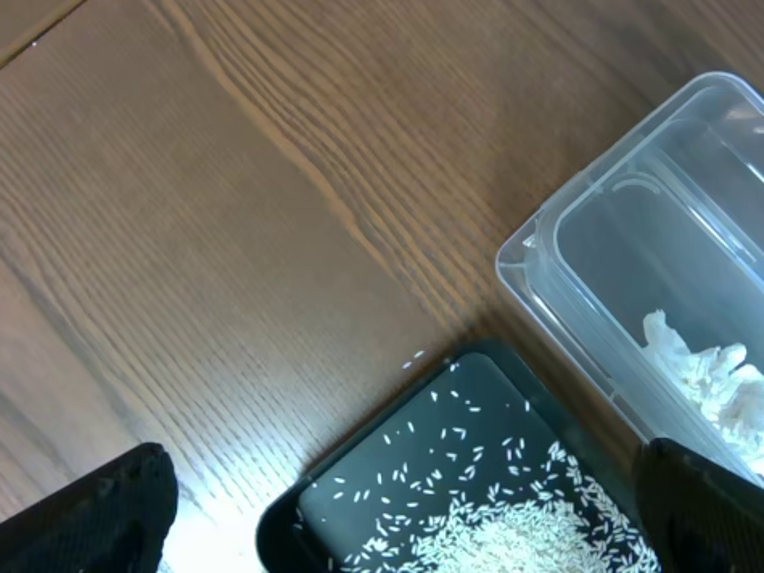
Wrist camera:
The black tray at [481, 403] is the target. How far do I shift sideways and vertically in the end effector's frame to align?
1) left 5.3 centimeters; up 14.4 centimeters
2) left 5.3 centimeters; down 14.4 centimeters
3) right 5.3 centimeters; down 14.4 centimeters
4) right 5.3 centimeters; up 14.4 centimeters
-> 3)
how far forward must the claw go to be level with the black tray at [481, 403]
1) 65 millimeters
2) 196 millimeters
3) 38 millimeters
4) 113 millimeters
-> 2)
